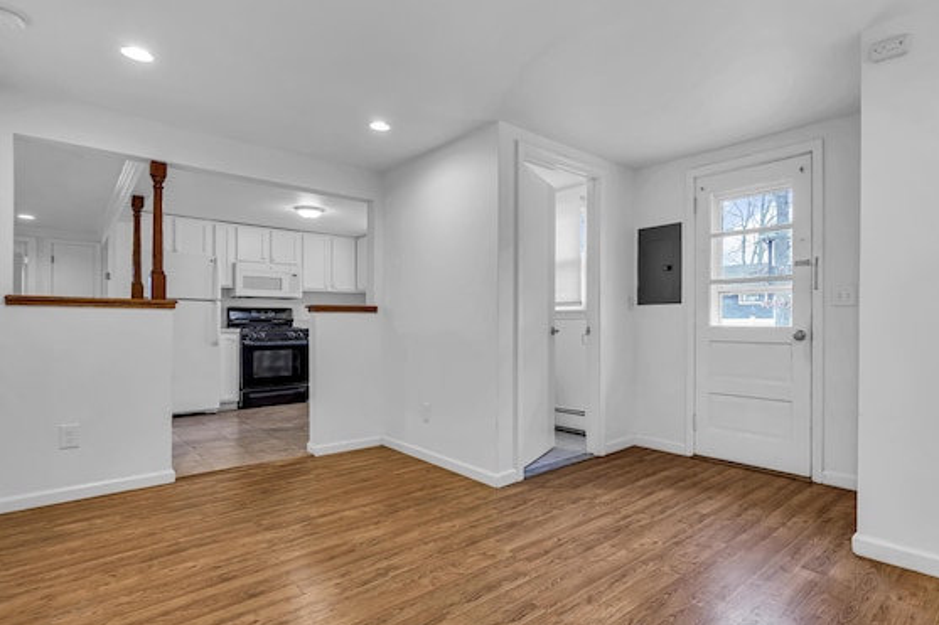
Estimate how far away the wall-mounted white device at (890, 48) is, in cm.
209.8
